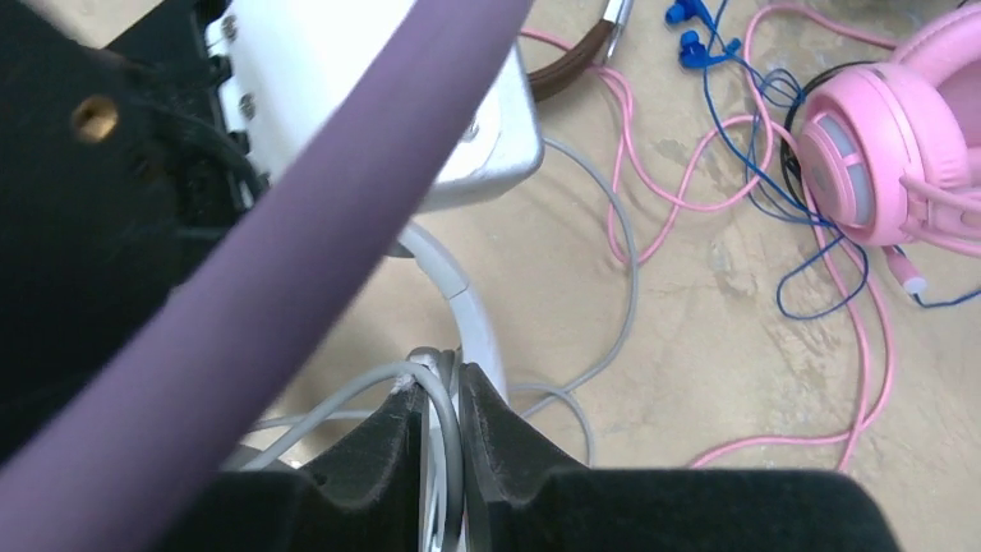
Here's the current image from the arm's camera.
If the picture were gradually cropped from its left side, which of the pink headphones near (888, 143) or the brown headphones near (549, 79) would survive longer?
A) the brown headphones
B) the pink headphones
B)
If a spotlight sweeping sideways lit the pink headphones near (888, 143) first and then the brown headphones near (549, 79), which way was it moving, left or right?
A) right
B) left
B)
